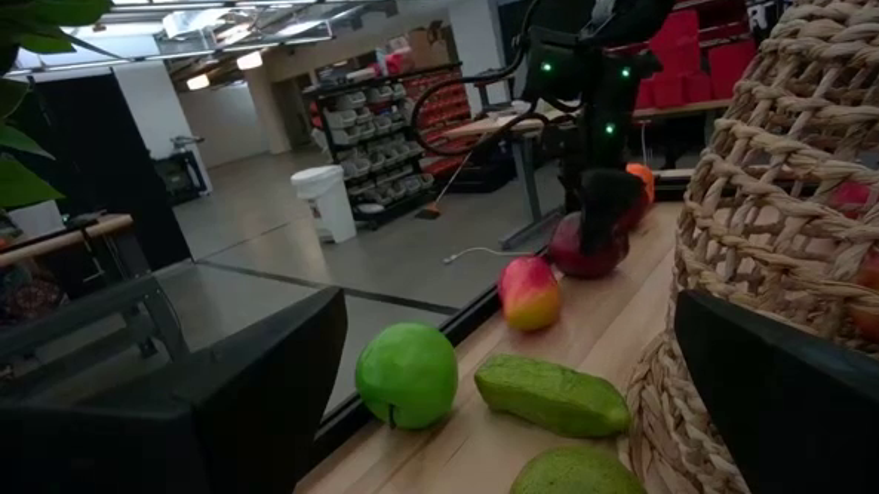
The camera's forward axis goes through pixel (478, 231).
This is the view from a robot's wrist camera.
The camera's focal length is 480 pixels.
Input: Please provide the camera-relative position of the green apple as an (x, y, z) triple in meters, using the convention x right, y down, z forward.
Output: [-0.055, 0.105, 0.371]
